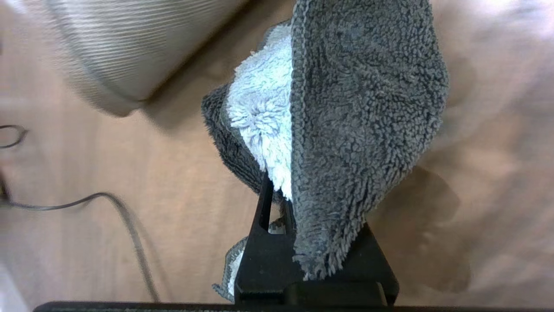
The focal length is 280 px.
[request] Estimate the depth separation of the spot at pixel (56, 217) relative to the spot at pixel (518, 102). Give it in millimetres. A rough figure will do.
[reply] 451 millimeters.
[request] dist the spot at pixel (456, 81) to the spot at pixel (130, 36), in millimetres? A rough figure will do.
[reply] 208 millimeters.
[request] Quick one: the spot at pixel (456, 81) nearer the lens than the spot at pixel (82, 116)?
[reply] Yes.
